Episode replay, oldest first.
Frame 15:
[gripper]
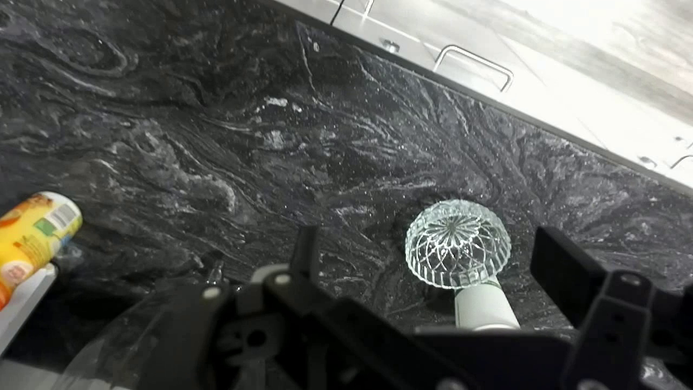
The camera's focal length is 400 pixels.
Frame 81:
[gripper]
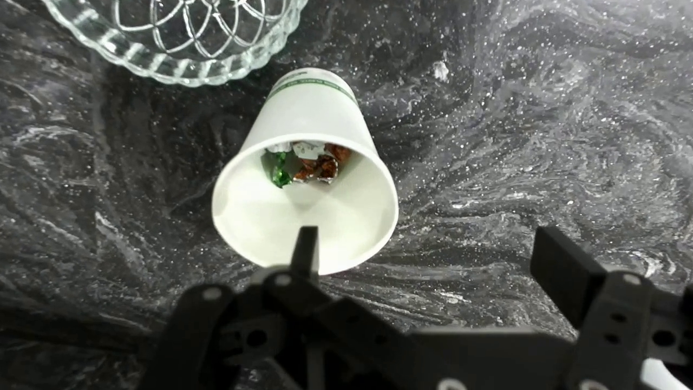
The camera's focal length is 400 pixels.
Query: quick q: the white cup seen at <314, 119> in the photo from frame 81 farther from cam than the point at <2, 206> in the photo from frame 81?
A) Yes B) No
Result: B) No
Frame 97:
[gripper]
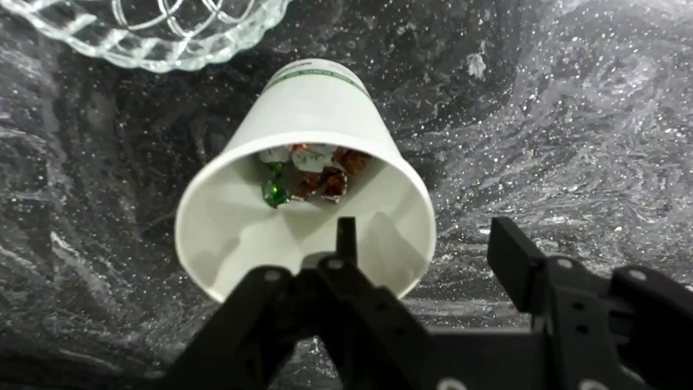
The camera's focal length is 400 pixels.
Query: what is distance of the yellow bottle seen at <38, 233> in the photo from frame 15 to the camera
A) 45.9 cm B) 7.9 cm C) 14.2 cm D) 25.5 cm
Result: A) 45.9 cm
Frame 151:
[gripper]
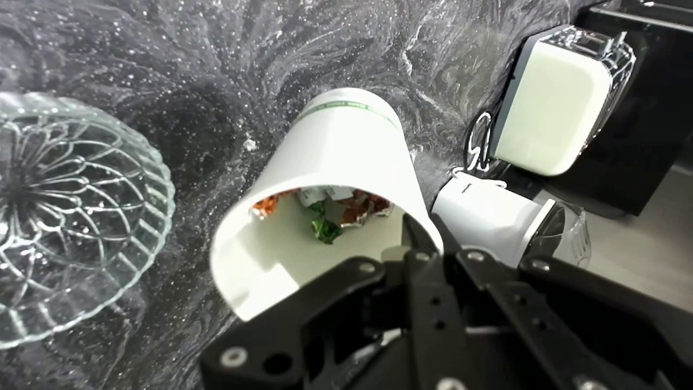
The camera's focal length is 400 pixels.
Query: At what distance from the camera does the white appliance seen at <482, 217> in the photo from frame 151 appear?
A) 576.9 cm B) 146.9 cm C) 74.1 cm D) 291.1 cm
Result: C) 74.1 cm
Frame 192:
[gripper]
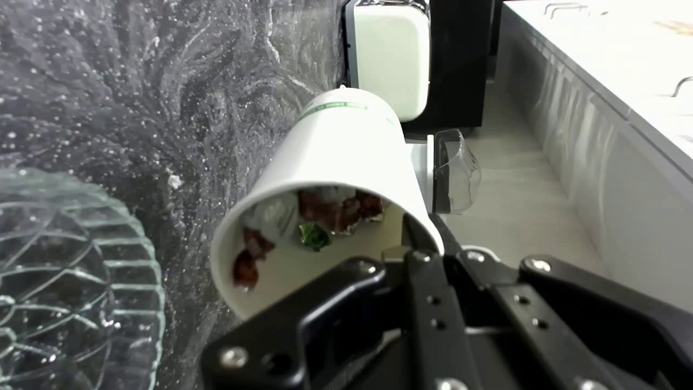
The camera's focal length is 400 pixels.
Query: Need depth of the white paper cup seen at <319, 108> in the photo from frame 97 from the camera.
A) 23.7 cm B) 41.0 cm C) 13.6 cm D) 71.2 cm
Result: C) 13.6 cm
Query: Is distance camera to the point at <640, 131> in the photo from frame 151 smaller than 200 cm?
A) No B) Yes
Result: B) Yes
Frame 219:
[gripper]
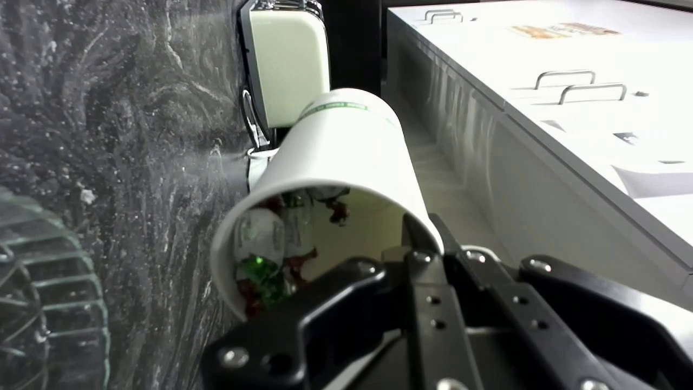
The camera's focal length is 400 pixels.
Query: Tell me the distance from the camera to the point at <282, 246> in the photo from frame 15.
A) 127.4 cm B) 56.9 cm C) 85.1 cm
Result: B) 56.9 cm
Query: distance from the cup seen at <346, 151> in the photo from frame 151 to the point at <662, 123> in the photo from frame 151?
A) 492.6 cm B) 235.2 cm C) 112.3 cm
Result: C) 112.3 cm
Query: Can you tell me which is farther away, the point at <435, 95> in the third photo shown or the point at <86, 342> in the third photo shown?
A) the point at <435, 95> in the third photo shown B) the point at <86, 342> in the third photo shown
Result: B) the point at <86, 342> in the third photo shown
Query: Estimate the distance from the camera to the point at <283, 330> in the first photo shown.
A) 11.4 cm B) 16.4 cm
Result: A) 11.4 cm
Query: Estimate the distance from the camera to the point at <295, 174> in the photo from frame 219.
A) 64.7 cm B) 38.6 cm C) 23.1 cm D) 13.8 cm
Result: D) 13.8 cm
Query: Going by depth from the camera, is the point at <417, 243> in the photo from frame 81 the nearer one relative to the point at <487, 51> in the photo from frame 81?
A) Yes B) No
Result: B) No
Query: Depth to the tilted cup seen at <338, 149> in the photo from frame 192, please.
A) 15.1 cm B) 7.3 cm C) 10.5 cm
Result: A) 15.1 cm
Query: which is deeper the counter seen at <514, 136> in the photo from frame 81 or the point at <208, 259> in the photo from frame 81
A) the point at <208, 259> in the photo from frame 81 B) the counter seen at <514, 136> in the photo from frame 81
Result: A) the point at <208, 259> in the photo from frame 81
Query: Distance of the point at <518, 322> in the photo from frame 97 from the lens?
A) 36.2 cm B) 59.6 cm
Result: A) 36.2 cm
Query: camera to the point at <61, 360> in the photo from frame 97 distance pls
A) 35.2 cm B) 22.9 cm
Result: A) 35.2 cm
